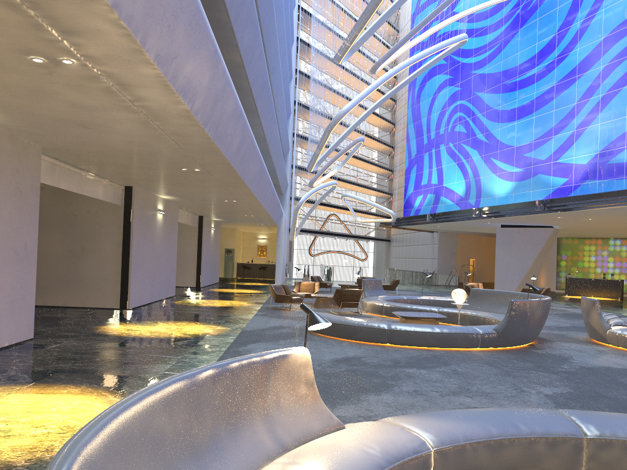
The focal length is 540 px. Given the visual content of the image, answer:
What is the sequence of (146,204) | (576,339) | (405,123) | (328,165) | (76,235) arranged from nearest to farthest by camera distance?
(576,339) < (76,235) < (146,204) < (328,165) < (405,123)

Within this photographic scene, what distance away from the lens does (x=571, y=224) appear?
3042cm

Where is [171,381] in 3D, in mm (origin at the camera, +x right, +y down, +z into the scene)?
(-726, 653, 2767)

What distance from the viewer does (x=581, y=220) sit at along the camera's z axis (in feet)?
91.4

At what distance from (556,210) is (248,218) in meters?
14.6

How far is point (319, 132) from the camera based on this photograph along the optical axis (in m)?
24.8

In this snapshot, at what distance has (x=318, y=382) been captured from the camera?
7132 mm

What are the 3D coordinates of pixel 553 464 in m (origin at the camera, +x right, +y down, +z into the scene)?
(1.84, 1.63, 4.17)

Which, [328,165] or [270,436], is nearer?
[270,436]

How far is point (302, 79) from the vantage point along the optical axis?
45824 millimetres

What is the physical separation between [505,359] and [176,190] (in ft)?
34.4

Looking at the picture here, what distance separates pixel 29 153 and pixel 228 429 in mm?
7983

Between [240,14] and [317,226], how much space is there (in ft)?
121

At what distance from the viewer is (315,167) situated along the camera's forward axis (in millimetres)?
28410

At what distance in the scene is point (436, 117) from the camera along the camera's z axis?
122ft

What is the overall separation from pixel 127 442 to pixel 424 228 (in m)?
39.3

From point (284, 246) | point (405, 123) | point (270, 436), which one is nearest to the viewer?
point (270, 436)

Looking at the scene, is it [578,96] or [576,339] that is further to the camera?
[578,96]

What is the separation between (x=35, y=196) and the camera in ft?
31.3

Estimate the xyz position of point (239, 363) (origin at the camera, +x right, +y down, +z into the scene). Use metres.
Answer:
(-0.46, 0.69, 3.38)

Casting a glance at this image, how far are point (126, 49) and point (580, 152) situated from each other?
24660 millimetres

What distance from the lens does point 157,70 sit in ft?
17.8

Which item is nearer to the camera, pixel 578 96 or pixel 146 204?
pixel 146 204
